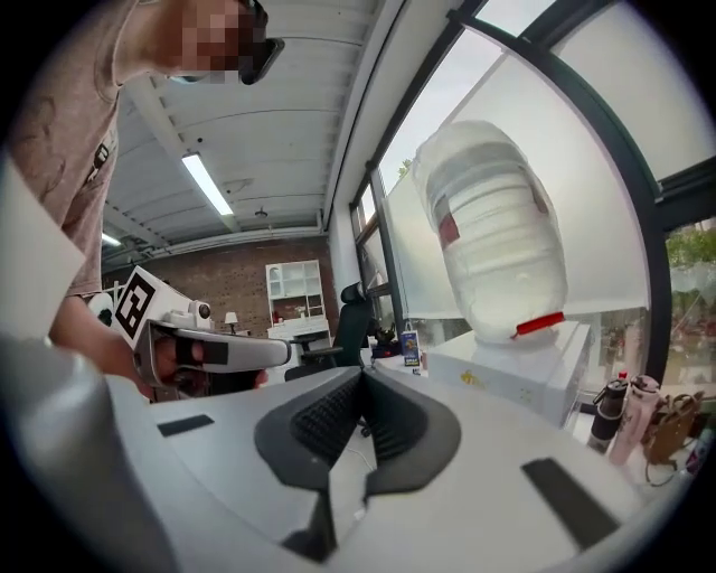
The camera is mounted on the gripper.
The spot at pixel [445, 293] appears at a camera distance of 43.8 inches.
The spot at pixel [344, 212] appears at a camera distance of 103.4 inches.
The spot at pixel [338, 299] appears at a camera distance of 127.2 inches.
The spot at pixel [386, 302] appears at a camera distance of 84.8 inches.
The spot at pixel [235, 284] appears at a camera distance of 114.7 inches.
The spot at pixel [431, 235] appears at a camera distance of 46.1 inches.
